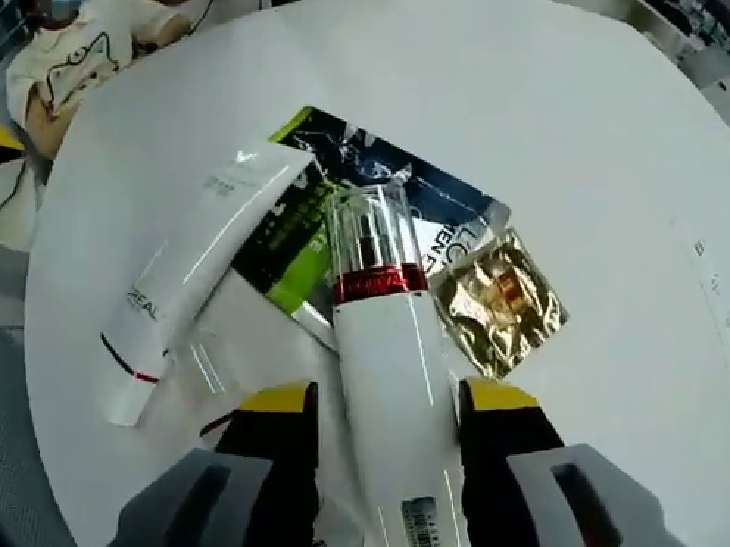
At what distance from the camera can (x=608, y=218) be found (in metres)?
0.17

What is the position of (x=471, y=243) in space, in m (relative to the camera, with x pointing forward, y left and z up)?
(0.159, -0.057, 0.016)

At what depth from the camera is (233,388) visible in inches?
4.84

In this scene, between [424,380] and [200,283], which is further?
[200,283]

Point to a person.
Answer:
(69, 62)

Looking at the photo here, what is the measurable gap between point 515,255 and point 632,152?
197mm

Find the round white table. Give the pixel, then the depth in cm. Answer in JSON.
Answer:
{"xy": [629, 113], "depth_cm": 21.6}

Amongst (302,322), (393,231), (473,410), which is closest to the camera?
(473,410)

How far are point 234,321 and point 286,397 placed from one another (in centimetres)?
7.3

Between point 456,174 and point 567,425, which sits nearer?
point 567,425

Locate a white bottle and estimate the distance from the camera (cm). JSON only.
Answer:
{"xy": [389, 378], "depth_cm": 10.4}

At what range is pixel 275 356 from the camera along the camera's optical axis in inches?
5.75

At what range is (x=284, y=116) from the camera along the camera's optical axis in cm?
20.3

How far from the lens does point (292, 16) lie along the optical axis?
274mm

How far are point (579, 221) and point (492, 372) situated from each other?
0.390ft

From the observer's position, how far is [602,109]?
0.703ft

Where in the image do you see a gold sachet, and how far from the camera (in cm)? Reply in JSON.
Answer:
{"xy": [504, 305], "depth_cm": 14.9}

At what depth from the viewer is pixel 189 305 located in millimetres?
135

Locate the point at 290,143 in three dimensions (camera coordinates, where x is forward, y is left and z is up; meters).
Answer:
(0.189, 0.051, 0.085)

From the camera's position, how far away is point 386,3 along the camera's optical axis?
28.4cm

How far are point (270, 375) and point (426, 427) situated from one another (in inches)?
3.18
